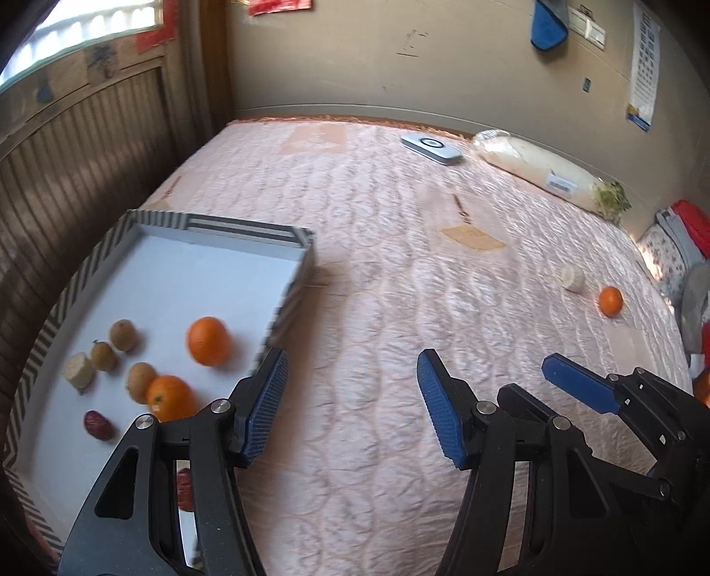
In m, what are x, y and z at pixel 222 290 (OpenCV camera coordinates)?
(-0.102, 0.001, 0.201)

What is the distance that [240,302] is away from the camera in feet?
0.64

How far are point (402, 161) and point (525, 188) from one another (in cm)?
20.7

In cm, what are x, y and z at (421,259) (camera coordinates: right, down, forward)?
(6.3, -2.7, 24.0)

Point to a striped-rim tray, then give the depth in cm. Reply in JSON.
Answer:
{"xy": [284, 231], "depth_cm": 20.1}

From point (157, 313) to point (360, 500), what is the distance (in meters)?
0.20

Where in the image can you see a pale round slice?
(80,371)

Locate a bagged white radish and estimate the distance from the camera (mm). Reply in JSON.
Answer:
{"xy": [546, 175], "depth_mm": 332}

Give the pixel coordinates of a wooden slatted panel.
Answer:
(67,177)

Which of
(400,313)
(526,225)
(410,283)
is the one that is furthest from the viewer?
(526,225)

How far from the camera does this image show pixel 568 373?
0.369ft

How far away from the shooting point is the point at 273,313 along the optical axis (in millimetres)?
192

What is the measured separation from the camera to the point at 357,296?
0.683 ft

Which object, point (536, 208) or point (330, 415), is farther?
point (536, 208)

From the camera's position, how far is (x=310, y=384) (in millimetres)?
163

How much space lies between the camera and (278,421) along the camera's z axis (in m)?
0.15

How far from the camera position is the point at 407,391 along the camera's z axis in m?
0.16

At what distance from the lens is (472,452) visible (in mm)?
61

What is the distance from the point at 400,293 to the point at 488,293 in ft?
0.27

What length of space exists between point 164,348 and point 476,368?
8.97 inches

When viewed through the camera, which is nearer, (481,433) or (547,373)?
(481,433)
